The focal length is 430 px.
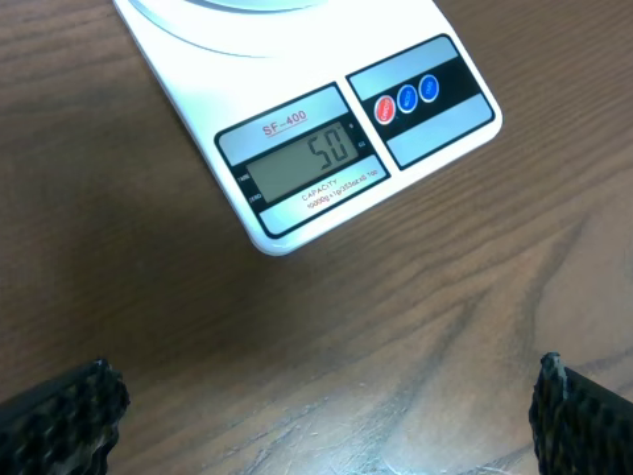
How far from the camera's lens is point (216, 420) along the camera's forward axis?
7.15 inches

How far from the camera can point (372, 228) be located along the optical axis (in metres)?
0.21

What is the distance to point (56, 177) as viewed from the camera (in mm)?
201

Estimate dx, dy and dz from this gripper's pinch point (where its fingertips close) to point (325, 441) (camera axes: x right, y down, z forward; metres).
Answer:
(0.001, 0.054, 0.089)

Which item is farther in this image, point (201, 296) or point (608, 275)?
point (608, 275)

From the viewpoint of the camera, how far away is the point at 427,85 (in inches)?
8.71

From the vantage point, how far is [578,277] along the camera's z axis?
222 millimetres

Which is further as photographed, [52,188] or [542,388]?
[52,188]

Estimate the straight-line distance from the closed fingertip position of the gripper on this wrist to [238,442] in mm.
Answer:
106

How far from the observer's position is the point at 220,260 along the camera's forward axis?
0.20 m

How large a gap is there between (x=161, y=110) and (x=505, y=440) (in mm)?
230

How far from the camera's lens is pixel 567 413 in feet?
0.27

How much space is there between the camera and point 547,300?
0.22 meters

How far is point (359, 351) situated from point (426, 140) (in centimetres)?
11.0

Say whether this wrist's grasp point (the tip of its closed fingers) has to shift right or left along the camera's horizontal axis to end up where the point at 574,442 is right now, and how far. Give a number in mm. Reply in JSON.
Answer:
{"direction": "right", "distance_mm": 48}

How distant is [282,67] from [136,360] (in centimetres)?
15.0

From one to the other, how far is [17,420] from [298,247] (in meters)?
0.15

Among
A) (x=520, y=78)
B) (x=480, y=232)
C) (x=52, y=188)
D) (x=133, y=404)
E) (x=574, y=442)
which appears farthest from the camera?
(x=520, y=78)

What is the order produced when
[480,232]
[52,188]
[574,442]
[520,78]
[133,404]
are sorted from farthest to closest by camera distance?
[520,78] > [480,232] > [52,188] > [133,404] > [574,442]

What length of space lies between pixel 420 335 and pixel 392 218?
59mm

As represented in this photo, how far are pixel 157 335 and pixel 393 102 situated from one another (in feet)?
0.52

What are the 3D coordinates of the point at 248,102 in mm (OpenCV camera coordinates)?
(-32, -63, 202)

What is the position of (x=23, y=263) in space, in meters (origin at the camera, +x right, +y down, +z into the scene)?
(-0.127, 0.011, 0.189)

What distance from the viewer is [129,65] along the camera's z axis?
0.22m

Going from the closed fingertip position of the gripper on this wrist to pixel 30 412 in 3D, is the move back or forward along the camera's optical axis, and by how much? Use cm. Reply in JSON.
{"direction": "back", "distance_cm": 2.5}

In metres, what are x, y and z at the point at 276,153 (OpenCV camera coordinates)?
(-0.018, -0.039, 0.199)

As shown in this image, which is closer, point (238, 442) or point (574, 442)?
point (574, 442)
